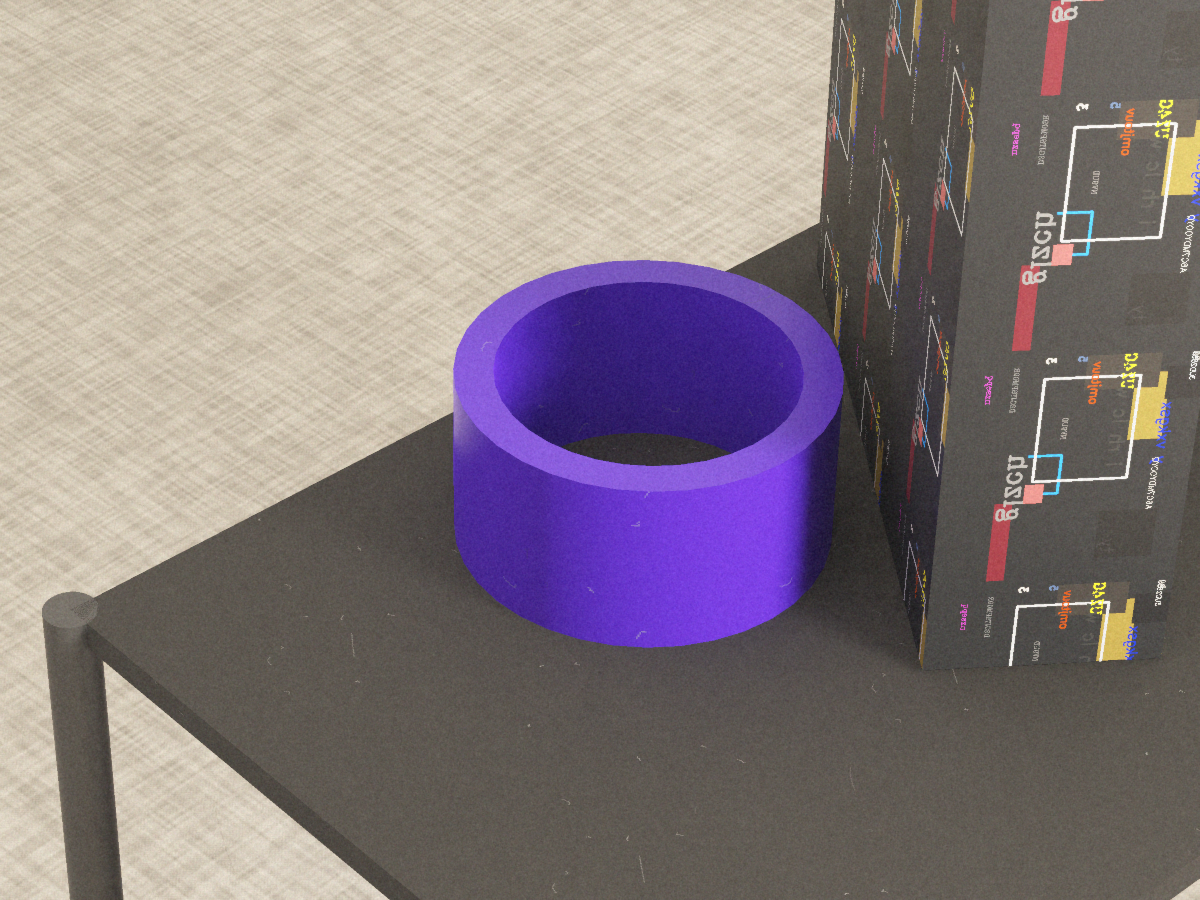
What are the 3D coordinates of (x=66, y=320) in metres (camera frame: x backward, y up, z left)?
(-1.501, 0.055, 0.225)

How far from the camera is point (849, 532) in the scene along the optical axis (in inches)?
35.37

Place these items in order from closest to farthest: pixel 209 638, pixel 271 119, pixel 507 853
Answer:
pixel 507 853 → pixel 209 638 → pixel 271 119

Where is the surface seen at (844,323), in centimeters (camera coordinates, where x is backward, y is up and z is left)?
(-94.7, 3.4, -6.5)

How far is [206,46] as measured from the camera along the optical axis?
5.508 feet

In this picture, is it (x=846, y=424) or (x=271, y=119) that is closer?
(x=846, y=424)

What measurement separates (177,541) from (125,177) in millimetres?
261

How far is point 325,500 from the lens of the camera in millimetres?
904

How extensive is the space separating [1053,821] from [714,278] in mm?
172

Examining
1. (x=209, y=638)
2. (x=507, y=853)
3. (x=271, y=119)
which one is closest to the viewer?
(x=507, y=853)

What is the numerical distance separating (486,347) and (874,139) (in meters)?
0.11

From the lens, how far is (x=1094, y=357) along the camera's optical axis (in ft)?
2.63

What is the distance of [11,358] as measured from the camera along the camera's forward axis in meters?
1.48

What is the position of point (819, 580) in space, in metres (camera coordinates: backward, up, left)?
(-0.883, -0.032, -0.054)

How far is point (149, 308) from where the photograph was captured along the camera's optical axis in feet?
4.95

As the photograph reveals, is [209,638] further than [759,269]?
No

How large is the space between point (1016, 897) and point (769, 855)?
5.6 centimetres

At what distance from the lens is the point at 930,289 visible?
823mm

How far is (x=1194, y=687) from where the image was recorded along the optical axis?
854mm

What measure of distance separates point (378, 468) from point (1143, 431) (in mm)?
207

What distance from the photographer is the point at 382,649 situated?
0.86 m

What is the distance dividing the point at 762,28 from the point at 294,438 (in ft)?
1.26

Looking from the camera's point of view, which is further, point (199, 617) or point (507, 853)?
point (199, 617)
